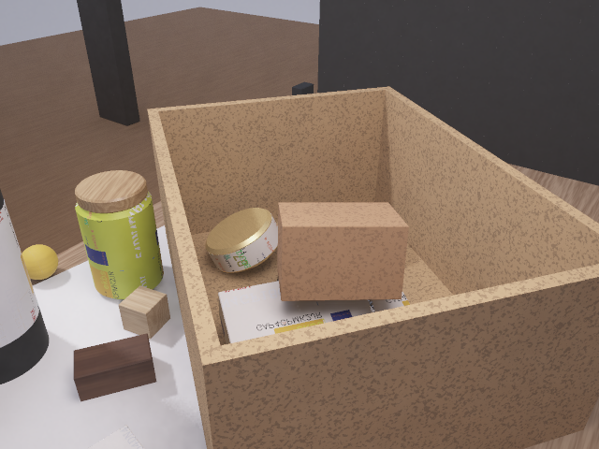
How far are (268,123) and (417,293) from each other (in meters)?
0.264

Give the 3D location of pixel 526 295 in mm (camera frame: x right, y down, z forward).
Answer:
(138, 43, 319)

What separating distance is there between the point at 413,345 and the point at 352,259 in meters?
0.145

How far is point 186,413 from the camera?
0.445 metres

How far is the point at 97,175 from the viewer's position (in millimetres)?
550

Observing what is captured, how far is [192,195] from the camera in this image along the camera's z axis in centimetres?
64.8

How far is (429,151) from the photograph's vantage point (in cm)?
57.9

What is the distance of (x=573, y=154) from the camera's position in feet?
2.663

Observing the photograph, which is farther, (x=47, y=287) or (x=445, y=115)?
(x=445, y=115)

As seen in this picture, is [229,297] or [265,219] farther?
[265,219]

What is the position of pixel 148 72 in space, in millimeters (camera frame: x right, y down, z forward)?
(-1127, -1134, 3911)

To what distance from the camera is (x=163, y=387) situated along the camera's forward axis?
468mm

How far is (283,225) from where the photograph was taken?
17.02 inches

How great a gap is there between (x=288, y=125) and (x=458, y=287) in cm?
27.4

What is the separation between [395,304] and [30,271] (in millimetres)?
395

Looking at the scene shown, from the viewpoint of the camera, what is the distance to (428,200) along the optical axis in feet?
1.961

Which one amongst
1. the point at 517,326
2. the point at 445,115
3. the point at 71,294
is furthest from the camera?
the point at 445,115
